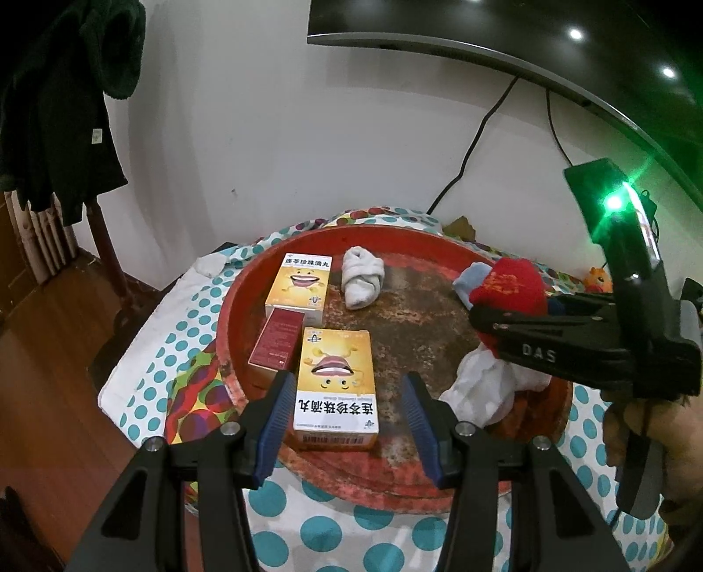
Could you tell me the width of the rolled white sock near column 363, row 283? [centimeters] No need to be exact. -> 4 cm
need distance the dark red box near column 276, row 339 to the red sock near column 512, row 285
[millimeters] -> 177 mm
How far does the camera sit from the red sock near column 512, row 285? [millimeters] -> 169 mm
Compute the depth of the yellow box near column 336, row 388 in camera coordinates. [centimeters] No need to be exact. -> 16 cm
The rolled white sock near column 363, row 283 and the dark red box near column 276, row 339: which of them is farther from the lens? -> the rolled white sock
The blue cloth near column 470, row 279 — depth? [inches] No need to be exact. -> 11 in
